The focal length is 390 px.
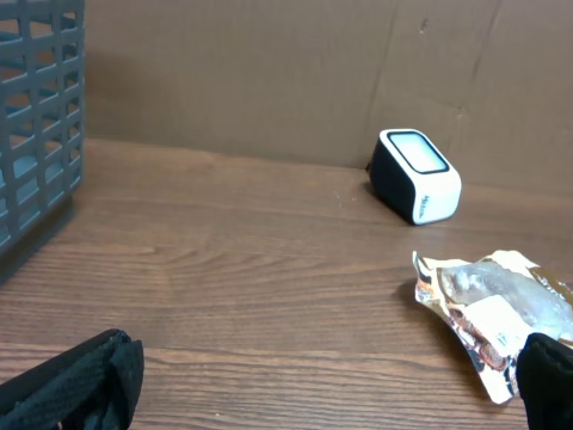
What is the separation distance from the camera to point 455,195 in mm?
503

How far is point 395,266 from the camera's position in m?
0.42

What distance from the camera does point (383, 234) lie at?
1.542ft

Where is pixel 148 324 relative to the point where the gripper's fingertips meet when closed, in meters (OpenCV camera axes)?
(-0.114, 0.051, 0.217)

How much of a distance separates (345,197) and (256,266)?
20.6 centimetres

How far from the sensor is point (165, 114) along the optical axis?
0.59 meters

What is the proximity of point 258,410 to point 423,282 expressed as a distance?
0.602 ft

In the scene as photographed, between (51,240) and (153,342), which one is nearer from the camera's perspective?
(153,342)

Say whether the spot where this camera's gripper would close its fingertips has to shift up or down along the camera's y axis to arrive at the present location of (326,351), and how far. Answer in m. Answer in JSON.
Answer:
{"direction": "down", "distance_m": 0.075}

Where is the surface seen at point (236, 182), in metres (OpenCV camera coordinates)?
(-0.067, -0.045, 0.541)

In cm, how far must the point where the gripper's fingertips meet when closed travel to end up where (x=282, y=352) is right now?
22.0

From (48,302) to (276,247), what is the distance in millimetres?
206

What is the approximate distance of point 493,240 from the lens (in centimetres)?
49.1

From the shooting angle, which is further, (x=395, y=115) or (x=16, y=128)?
(x=395, y=115)

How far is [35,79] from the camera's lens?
1.001ft

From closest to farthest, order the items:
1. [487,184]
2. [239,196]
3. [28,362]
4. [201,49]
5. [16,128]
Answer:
[28,362] < [16,128] < [239,196] < [201,49] < [487,184]

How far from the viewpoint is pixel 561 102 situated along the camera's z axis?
22.82 inches

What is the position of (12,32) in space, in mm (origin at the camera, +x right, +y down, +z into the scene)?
(-183, -122, 275)

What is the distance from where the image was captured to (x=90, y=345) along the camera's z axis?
8.5cm

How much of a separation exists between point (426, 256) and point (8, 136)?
404 millimetres

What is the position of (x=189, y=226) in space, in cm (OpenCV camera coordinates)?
(-10.5, 1.2, 43.4)

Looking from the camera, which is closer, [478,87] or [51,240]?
[51,240]

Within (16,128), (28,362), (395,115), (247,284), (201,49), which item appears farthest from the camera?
(395,115)

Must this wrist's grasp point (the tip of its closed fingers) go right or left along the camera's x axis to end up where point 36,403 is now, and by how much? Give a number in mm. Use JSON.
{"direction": "left", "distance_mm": 49}

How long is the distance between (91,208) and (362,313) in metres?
0.31

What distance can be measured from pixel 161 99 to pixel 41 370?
0.56 metres

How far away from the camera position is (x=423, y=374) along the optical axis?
0.975ft
